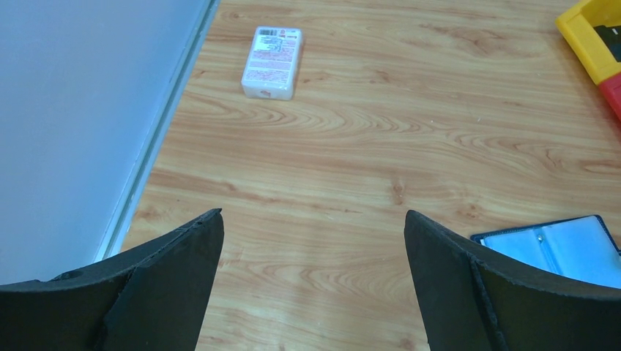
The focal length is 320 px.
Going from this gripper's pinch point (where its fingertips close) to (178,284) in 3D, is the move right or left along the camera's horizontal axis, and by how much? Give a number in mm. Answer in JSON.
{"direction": "left", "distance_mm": 42}

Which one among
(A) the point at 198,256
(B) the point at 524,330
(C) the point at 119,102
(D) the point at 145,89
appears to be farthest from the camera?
(D) the point at 145,89

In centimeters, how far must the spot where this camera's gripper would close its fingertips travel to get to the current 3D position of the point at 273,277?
23.7

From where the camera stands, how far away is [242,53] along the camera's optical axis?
19.27 inches

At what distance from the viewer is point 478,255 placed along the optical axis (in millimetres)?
91

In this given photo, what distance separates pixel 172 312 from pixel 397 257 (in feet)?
1.008

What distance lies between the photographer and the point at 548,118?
427mm

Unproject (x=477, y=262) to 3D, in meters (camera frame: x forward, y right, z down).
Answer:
(0.086, 0.044, 0.023)

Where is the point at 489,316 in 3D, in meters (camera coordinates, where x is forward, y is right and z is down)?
(0.077, 0.042, 0.034)

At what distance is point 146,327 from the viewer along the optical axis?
0.263 feet

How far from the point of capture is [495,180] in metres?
0.396

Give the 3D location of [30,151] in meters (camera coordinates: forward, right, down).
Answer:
(0.316, -0.289, -0.027)

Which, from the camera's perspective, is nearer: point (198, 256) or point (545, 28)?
point (198, 256)

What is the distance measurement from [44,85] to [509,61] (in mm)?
589

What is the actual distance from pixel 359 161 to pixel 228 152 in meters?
0.176

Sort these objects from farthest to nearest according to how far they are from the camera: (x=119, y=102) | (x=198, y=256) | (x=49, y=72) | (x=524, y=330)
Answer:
1. (x=119, y=102)
2. (x=49, y=72)
3. (x=198, y=256)
4. (x=524, y=330)

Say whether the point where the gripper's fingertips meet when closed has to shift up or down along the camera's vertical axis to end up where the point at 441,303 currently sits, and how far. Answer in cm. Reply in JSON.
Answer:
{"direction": "down", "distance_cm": 2.5}

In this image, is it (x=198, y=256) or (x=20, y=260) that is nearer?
(x=198, y=256)

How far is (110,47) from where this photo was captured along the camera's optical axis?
15.47 inches

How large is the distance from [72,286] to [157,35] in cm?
51.4

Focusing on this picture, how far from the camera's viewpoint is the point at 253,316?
0.346 metres

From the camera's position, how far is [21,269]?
1.067 feet

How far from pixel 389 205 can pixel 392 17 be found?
0.319 metres

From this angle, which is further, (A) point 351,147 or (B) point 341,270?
(A) point 351,147

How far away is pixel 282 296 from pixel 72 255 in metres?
0.266

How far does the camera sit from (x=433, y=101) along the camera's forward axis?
444 millimetres

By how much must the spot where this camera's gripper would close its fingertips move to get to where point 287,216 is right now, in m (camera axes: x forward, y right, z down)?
(0.238, -0.034, 0.029)
